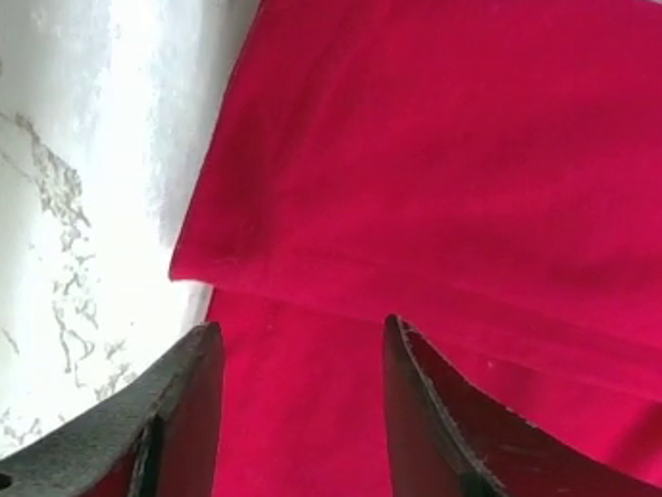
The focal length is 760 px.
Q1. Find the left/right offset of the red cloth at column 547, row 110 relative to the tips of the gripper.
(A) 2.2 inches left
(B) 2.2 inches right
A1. (B) 2.2 inches right

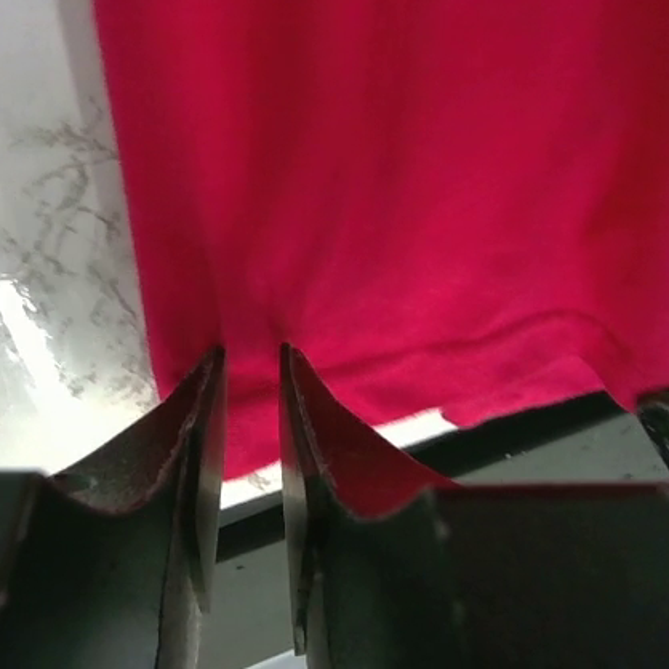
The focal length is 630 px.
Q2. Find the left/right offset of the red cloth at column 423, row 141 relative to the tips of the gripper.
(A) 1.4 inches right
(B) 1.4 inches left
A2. (A) 1.4 inches right

